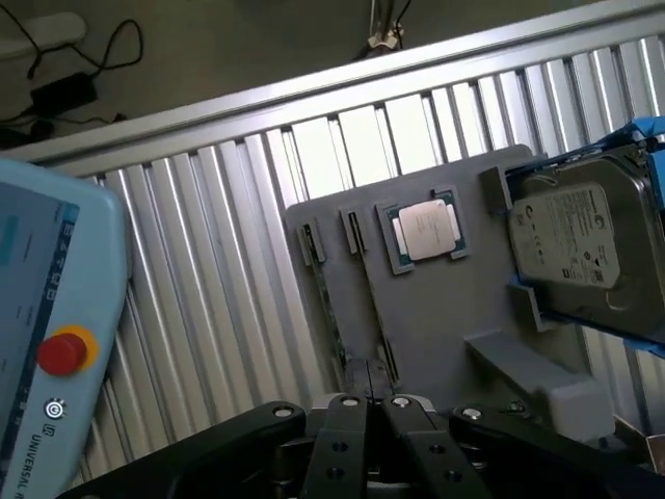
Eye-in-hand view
Depth of the surface at (615, 85) from the viewer, in cm? Roughly is fine. Reply in plain English.
Answer:
From the lens, the surface at (615, 85) is about 34cm away.
Find the real distance, not the image one, between the teach pendant at (53, 343) and the ram at (333, 312). I need it in cm. Roughly is fine. Reply in plain English.
Answer:
A straight line from the teach pendant at (53, 343) to the ram at (333, 312) would be 21cm long.
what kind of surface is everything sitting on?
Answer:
a ridged metal table
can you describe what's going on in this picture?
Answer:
a robot gripper is reaching over a gray fixture that holds computer parts, including a processor and some thin upright boards in slots. a hard drive in a blue frame sits on the right, and a light blue robot control pendant is on the left. some cables are lying on the floor in the background.
Which has the lower depth value, the teach pendant at (53, 343) or the surface at (436, 128)? Reply in plain English.
Answer:
For the teach pendant at (53, 343) versus the surface at (436, 128), closer to the camera is the teach pendant at (53, 343).
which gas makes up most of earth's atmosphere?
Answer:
nitrogen
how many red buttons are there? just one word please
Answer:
one
